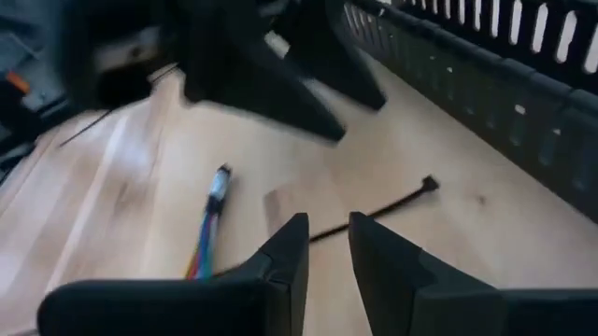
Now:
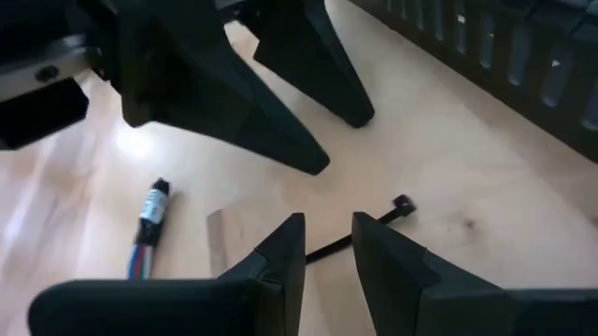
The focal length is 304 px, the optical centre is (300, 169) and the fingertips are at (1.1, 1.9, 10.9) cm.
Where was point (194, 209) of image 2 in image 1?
[253, 190]
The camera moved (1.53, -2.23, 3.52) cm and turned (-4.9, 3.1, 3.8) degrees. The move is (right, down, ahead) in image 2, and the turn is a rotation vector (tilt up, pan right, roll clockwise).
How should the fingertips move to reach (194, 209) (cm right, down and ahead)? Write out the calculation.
Same point in image 1: (253, 190)
Lens distortion: small
Corrected for the turn = (253, 190) rotated by (4.9, -3.1, -3.8) degrees = (237, 168)
Shift in x = 237 - 194 = 43 px
Pixels from centre = 237 - 300 = -63 px
Depth = (focal length * move right - pixels from centre * move ahead) / shift = (304 * 1.53 - (-63) * 3.52) / 43 = (465.12 - (-221.76)) / 43 = 686.88 / 43 = 16.0 cm
Right of the camera = (x - centre x) * depth / focal length = (194 - 300) * 16.0 / 304 = -5.6 cm
Down from the camera = (y - centre y) * depth / focal length = (209 - 169) * 16.0 / 304 = 2.1 cm
Offset = (right, down, depth) - fingertips = (-5.6, 2.1, 16.0) - (1.1, 1.9, 10.9) = (-6.7, 0.2, 5.1) cm
Between the fingers? no
